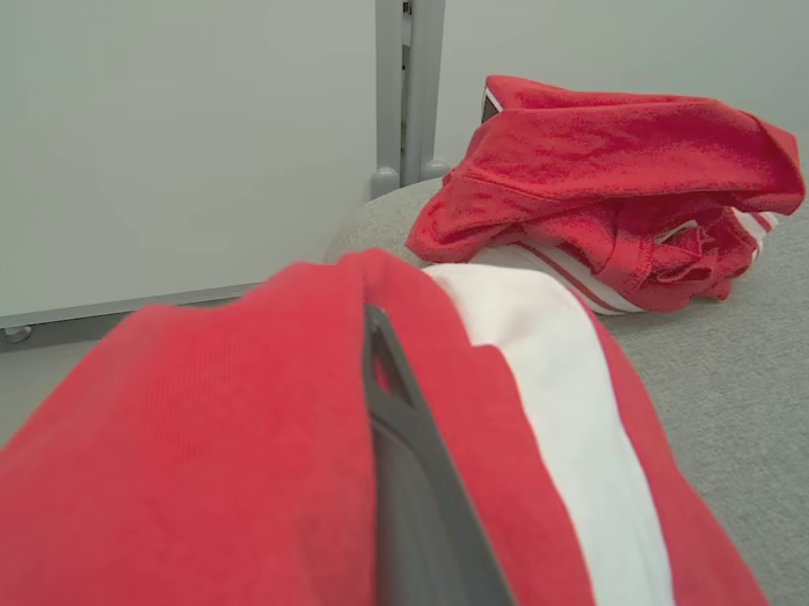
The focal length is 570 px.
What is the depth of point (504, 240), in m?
0.29
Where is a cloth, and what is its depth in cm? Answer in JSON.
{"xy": [620, 191], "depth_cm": 25.4}
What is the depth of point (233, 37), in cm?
60.4
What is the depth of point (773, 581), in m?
0.18
